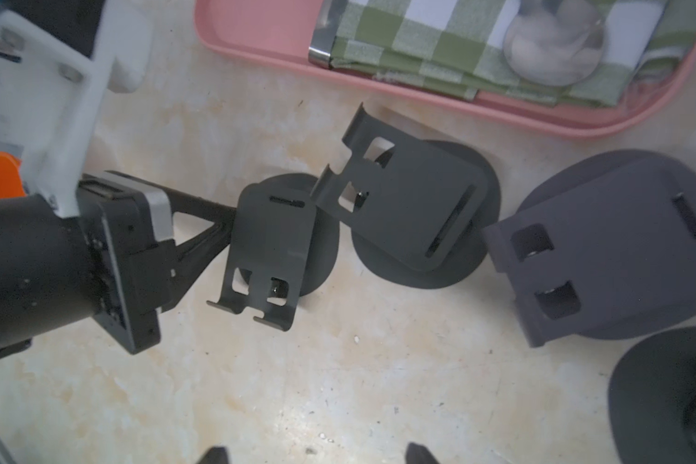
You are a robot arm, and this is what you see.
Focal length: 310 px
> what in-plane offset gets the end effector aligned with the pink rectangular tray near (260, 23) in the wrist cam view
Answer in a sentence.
For the TCP to aim directly at the pink rectangular tray near (260, 23), the required in-plane correction is 4.7 cm left and 14.2 cm up.
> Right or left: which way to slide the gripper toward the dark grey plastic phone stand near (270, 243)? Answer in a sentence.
The dark grey plastic phone stand near (270, 243) is positioned to the gripper's left.
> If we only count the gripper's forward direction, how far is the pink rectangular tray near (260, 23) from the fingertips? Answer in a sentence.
The approach-axis offset between the TCP and the pink rectangular tray near (260, 23) is 23.1 cm.
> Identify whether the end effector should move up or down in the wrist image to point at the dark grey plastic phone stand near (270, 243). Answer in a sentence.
Seen from the hand camera, aiming at the dark grey plastic phone stand near (270, 243) calls for a shift up.
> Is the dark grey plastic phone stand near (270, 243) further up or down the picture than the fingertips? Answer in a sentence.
In the picture, the dark grey plastic phone stand near (270, 243) appears further up.
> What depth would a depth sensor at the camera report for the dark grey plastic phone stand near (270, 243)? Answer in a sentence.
The distance from the camera to the dark grey plastic phone stand near (270, 243) comes out to 20.4 cm.
